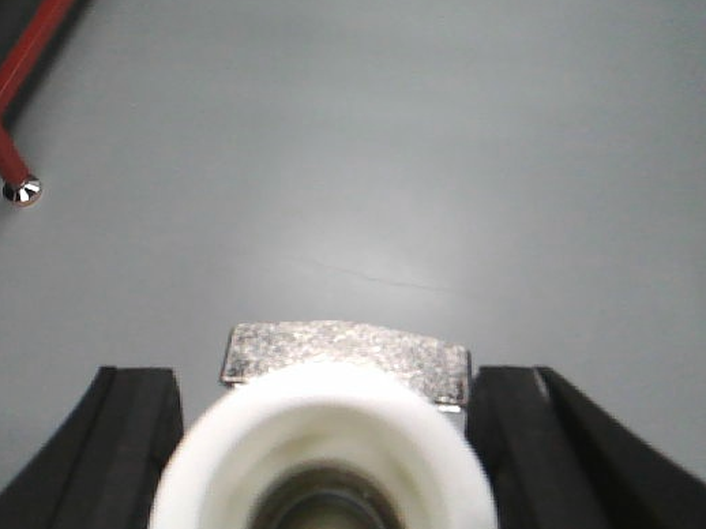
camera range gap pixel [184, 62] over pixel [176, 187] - 22 centimeters.
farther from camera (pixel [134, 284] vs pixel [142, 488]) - Pixel [134, 284].
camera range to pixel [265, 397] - 12 centimeters.
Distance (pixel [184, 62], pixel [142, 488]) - 172 centimeters.
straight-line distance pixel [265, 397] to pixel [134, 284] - 128 centimeters.
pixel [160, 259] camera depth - 136 centimeters.
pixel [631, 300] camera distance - 131 centimeters.
